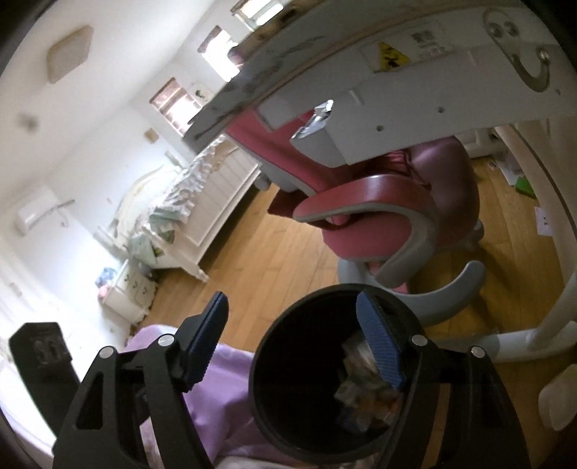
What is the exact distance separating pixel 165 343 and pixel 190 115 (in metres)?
4.519

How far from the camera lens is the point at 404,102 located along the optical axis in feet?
0.485

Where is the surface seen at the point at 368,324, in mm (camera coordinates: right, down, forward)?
(39, 42, 99)

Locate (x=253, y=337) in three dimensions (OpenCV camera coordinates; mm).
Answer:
(-178, 487, 1039)

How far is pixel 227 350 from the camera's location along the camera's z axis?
46.4 centimetres

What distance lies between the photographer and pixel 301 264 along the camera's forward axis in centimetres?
118.9

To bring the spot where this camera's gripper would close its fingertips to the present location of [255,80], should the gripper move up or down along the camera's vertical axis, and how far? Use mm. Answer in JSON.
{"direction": "up", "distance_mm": 110}

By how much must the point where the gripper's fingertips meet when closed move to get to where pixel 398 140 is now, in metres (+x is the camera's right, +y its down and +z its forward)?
(0.104, -0.132, 0.052)

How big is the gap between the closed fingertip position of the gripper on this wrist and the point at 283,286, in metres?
1.046

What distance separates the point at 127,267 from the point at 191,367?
3.176 meters

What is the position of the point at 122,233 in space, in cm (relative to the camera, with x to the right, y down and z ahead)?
(-262.1, -9.6, 279.7)

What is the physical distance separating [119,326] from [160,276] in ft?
3.277

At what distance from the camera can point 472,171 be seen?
14.17 inches

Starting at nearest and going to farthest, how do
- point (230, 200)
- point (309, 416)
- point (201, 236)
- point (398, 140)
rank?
point (398, 140) < point (309, 416) < point (201, 236) < point (230, 200)

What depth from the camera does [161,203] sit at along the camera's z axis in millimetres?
1615

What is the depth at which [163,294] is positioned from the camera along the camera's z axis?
2.316 m

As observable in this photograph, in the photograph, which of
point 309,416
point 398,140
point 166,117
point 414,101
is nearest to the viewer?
point 414,101

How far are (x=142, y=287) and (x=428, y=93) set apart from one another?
3.186 m

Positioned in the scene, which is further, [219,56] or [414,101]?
[219,56]

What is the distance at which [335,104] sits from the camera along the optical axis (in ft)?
0.596

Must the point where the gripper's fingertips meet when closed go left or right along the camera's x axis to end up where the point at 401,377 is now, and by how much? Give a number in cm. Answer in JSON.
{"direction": "right", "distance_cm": 3.7}

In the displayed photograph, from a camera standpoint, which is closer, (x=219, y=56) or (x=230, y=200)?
(x=230, y=200)

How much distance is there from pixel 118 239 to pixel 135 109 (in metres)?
2.478

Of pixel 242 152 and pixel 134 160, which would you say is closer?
pixel 242 152

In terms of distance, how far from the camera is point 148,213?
2.856 meters

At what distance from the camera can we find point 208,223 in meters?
1.849

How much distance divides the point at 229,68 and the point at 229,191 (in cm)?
261.1
